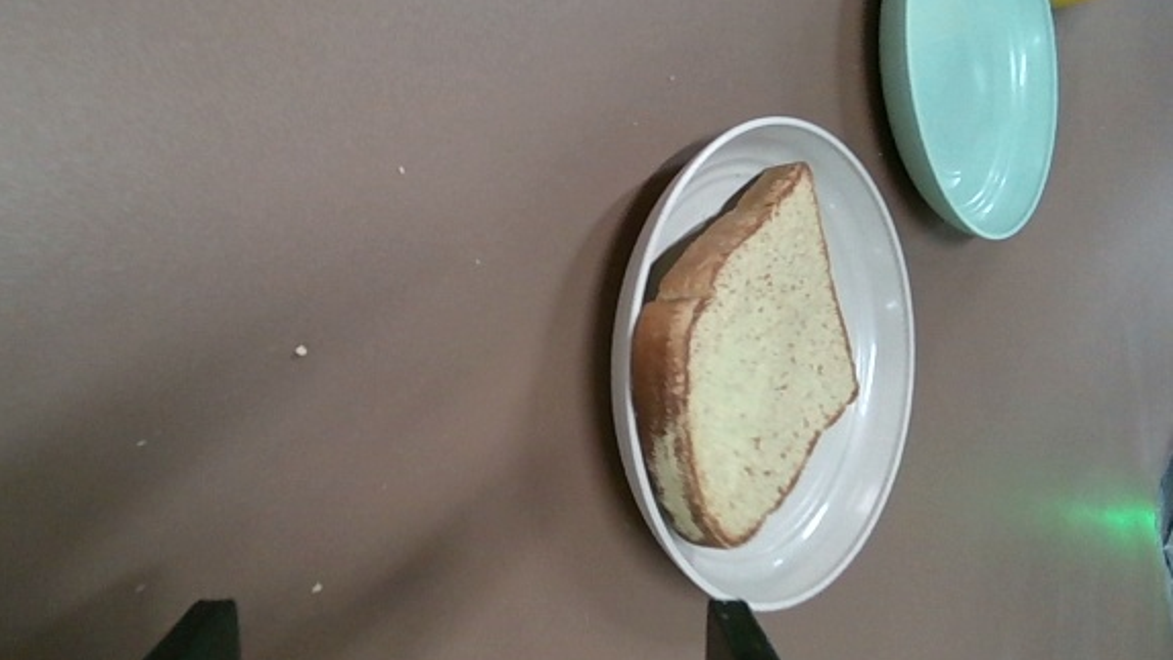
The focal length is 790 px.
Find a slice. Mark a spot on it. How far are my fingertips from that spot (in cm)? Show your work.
Where the fingertips would meet: pixel (476, 614), depth ≈ 16.4 cm
Slice: pixel (744, 368), depth ≈ 28.7 cm
Forward = object depth − fingertip depth = 28.7 − 16.4 = 12.3 cm
Right of the fingertips ≈ 8.9 cm
Down from the fingertips ≈ -4.3 cm
Straight-line distance = √(forward² + right² + down²) = √(12.3² + 8.9² + (-4.3)²) = 15.8 cm
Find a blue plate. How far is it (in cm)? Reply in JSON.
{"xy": [965, 29], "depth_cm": 46.3}
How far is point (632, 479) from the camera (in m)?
0.276
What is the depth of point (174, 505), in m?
0.197
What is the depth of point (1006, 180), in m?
0.487
